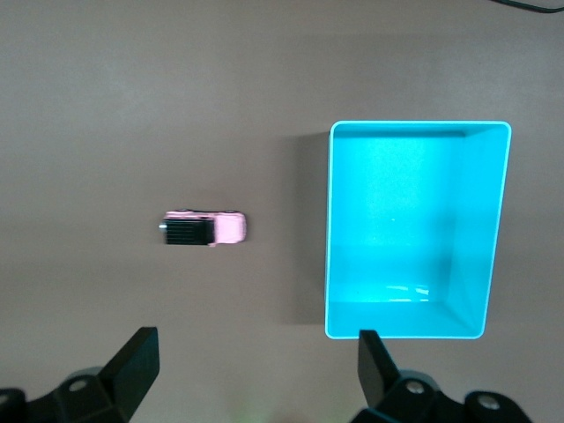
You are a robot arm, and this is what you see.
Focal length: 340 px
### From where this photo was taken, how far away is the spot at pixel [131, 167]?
22 inches

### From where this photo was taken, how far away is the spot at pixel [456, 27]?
20 inches

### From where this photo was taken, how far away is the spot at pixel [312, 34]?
21 inches

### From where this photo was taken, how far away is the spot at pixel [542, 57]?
21 inches

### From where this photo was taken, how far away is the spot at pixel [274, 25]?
20 inches

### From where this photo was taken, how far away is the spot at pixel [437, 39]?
20 inches

